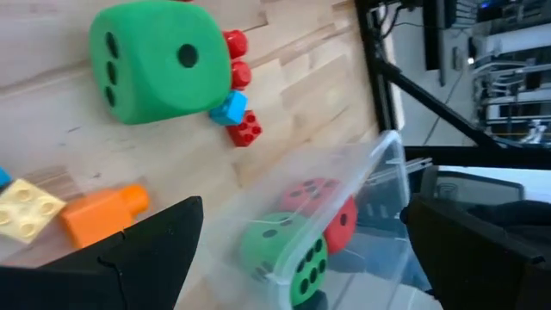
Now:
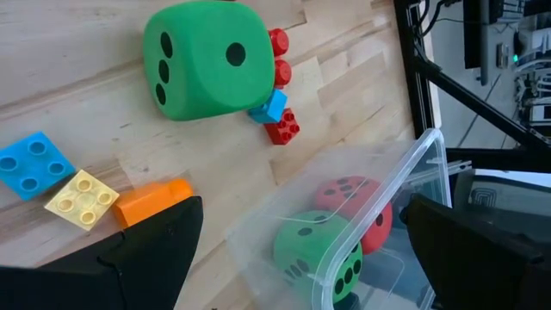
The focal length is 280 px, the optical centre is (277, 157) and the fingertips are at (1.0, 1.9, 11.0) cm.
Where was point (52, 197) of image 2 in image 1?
out of view
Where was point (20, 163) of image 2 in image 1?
out of view
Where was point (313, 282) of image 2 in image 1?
[271, 281]
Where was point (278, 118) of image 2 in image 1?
[239, 120]
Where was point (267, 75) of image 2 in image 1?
[223, 77]
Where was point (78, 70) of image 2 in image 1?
[14, 71]
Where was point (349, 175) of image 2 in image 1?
[315, 176]
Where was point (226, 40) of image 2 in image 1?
[177, 41]
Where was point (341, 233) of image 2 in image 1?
[298, 233]
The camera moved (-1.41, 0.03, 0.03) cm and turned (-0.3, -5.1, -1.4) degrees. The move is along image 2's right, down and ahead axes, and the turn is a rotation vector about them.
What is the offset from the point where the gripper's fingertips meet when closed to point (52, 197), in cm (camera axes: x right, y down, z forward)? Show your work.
Same point in image 1: out of view, so can't triangulate
Depth ≈ 18.2 cm
Right of the camera ≈ -14.8 cm
Down from the camera ≈ 2.6 cm
From the fingertips = (right, down, depth) − fingertips = (-14.8, 2.6, 18.2) − (1.0, 1.9, 11.0) = (-15.8, 0.7, 7.2) cm
Between the fingers? no
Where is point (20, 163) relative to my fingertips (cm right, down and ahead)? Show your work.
Same point in image 1: out of view, so can't triangulate
Depth ≈ 16.7 cm
Right of the camera ≈ -15.6 cm
Down from the camera ≈ 0.4 cm
From the fingertips = (right, down, depth) − fingertips = (-15.6, 0.4, 16.7) − (1.0, 1.9, 11.0) = (-16.6, -1.5, 5.7) cm
Between the fingers? no
